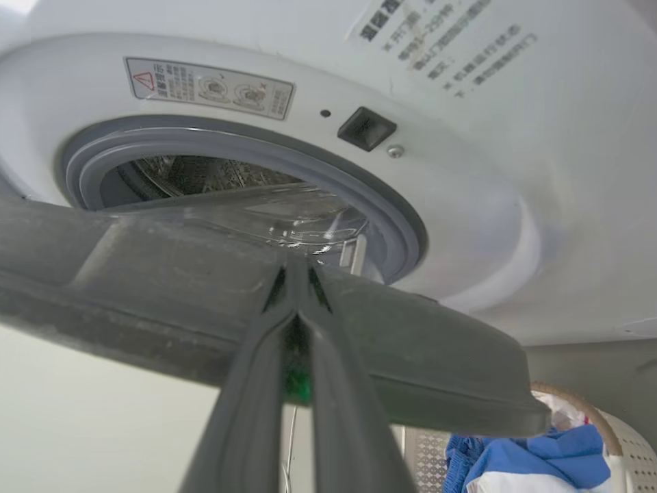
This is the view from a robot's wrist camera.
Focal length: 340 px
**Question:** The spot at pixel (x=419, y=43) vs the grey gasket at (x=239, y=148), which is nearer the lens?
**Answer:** For the spot at pixel (x=419, y=43) versus the grey gasket at (x=239, y=148), closer to the camera is the spot at pixel (x=419, y=43).

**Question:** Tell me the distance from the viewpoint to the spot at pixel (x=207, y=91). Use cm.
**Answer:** The z-distance from the camera to the spot at pixel (x=207, y=91) is 15.4 cm.

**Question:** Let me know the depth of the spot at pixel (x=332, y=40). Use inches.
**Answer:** The estimated depth of the spot at pixel (x=332, y=40) from the camera is 4.2 in.

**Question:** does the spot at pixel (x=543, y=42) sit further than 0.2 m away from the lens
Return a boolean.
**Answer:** False

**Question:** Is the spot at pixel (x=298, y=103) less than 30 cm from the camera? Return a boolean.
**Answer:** True

